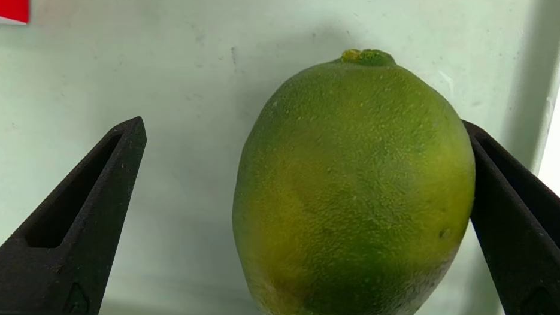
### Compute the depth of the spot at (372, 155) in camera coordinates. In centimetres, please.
8.5 centimetres.

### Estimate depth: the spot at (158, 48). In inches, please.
5.7 inches.

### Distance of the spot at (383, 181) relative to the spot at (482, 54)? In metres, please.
0.083 metres.

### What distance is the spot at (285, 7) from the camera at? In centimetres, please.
13.9 centimetres.

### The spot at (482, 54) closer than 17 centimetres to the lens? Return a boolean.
True

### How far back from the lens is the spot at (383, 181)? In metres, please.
0.084 metres.

